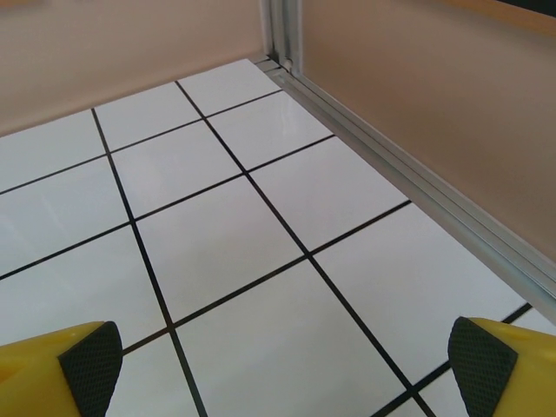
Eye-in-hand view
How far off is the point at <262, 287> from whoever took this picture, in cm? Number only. 22.6
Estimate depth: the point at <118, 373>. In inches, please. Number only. 3.7
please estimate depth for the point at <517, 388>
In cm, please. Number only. 6.8
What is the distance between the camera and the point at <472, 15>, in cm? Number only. 24.2
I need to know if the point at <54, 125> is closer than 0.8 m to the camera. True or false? true
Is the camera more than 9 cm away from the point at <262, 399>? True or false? true
